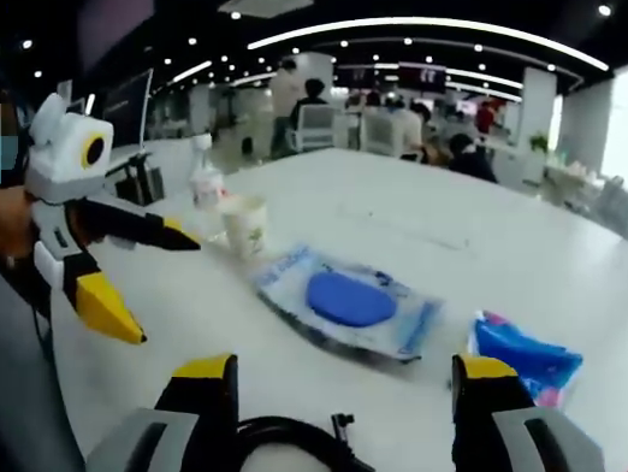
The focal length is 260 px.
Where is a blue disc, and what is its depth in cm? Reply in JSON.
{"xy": [339, 299], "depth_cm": 28.0}
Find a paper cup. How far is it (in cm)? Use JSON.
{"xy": [246, 220], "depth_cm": 31.7}
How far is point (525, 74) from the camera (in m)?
3.246
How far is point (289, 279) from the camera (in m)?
0.308
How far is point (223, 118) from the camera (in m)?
4.669
